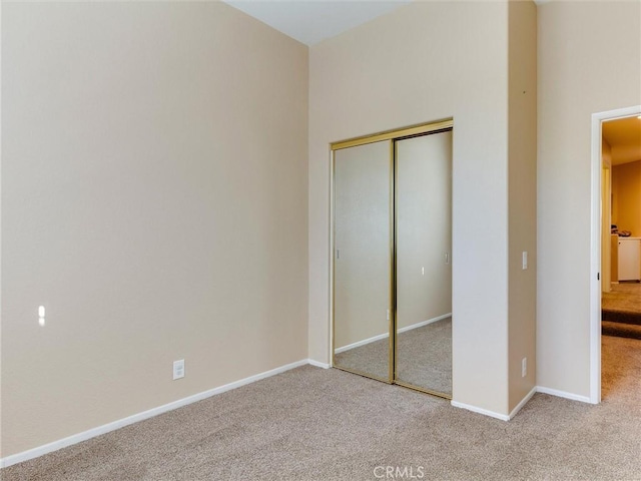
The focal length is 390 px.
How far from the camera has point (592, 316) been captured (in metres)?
2.75

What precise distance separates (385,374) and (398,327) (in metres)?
0.40

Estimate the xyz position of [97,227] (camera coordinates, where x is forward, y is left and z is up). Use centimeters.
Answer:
(232, 131, 7)

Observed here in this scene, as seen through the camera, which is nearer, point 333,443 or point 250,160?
point 333,443

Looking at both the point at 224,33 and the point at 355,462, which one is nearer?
the point at 355,462

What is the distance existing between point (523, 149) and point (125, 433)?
10.2 ft

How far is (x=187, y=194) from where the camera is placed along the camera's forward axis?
275 cm

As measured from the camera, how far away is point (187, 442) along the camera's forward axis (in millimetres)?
2250

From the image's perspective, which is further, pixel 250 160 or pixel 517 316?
pixel 250 160

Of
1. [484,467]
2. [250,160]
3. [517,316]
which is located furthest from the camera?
[250,160]

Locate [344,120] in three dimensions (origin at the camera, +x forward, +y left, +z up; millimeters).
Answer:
(3414, -204, 1037)

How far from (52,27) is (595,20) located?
3.42 metres

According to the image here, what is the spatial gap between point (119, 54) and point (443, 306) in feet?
8.99

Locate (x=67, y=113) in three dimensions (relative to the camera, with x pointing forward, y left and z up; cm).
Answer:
(221, 142, 71)

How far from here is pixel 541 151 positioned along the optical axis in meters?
2.93

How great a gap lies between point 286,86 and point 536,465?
3.21 metres

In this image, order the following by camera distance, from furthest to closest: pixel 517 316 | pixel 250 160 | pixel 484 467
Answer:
pixel 250 160, pixel 517 316, pixel 484 467

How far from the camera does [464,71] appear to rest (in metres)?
2.69

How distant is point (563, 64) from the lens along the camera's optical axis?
2.85 metres

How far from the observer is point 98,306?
2.33 metres

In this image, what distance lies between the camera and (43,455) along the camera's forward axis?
211 centimetres

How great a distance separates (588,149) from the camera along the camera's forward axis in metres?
2.74

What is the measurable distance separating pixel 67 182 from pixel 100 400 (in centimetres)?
128
